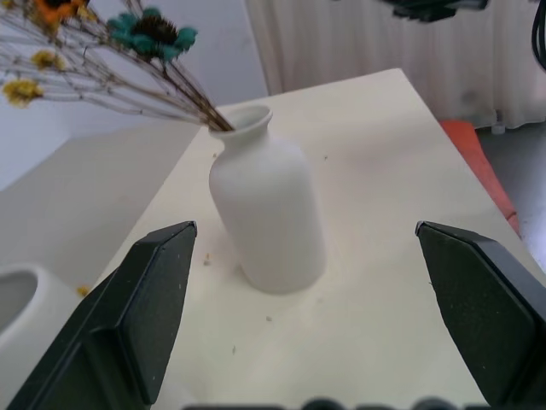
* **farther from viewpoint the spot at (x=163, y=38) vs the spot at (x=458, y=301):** spot at (x=163, y=38)
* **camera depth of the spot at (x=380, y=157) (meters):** 0.402
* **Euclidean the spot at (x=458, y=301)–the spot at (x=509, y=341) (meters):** 0.018
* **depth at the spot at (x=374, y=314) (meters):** 0.241
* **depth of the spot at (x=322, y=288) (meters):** 0.273
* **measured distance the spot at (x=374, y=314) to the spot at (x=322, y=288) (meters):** 0.047
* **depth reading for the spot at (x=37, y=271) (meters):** 0.142
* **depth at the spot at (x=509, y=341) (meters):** 0.065
